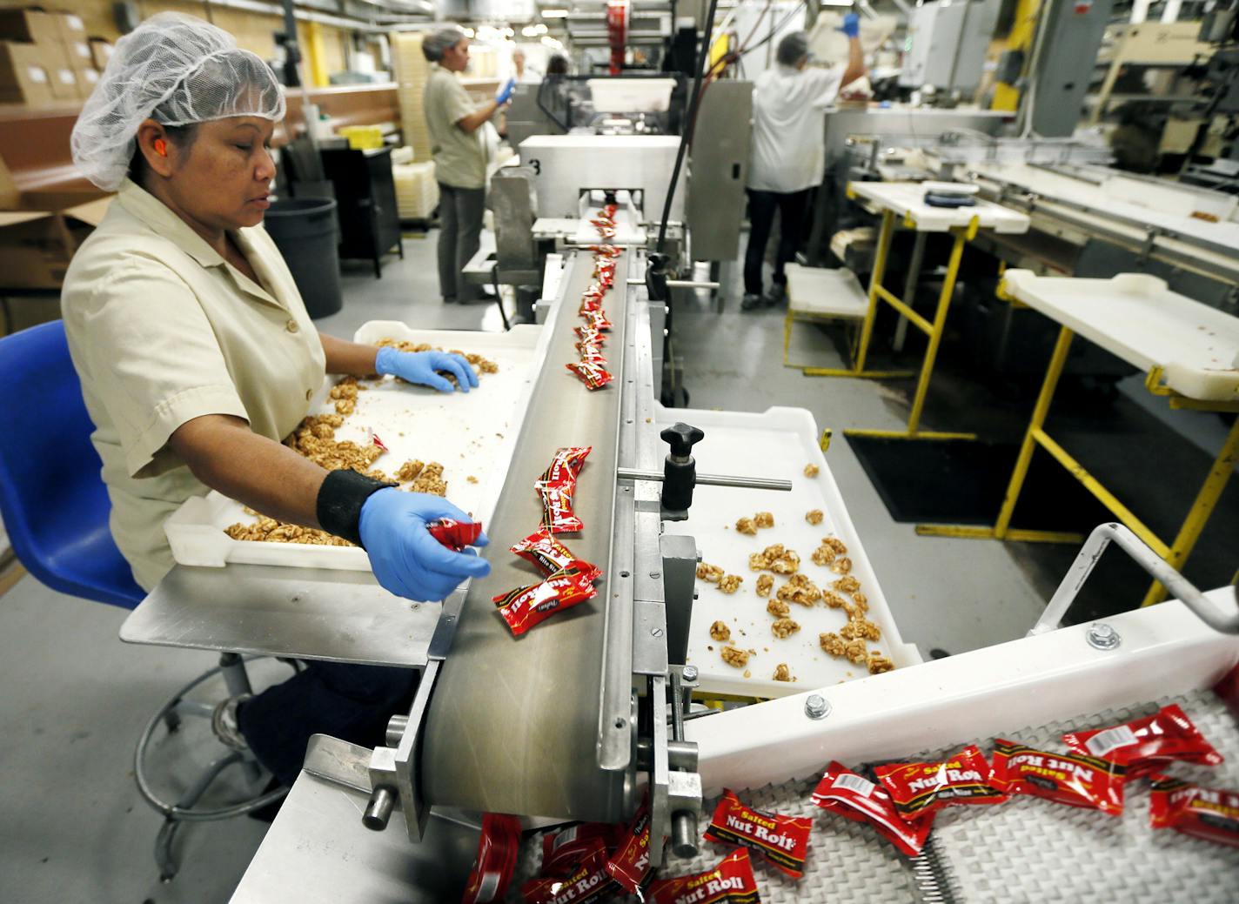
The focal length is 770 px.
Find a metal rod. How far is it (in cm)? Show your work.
Location: (710, 479)
Edges: (616, 473), (791, 485)
Size in the image = √((791 − 616)² + (485 − 473)²) = 175 px
Physical size ≈ 19.2 cm
Depth = focal length × physical size ÷ size in the image = 770 × 19.2 ÷ 175 = 84.5 cm
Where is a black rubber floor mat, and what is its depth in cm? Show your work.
Location: (973, 483)
Edges: (861, 464), (1112, 515)
Size in the image = √((1112 − 861)² + (515 − 464)²) = 256 px
Physical size ≈ 74.7 cm
Depth = focal length × physical size ÷ size in the image = 770 × 74.7 ÷ 256 = 224.7 cm
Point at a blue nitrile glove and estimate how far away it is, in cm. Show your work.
Location: (415, 545)
Edges: (365, 502), (458, 584)
Size in the image = √((458 − 365)² + (584 − 502)²) = 124 px
Physical size ≈ 12.2 cm
Depth = focal length × physical size ÷ size in the image = 770 × 12.2 ÷ 124 = 75.8 cm
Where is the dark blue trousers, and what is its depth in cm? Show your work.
Location: (324, 711)
Edges: (245, 738), (418, 675)
Size in the image = √((418 − 245)² + (738 − 675)²) = 184 px
Physical size ≈ 25.2 cm
Depth = focal length × physical size ÷ size in the image = 770 × 25.2 ÷ 184 = 105.5 cm
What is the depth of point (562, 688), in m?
0.679
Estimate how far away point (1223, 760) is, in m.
0.714
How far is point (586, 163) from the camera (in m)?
2.026
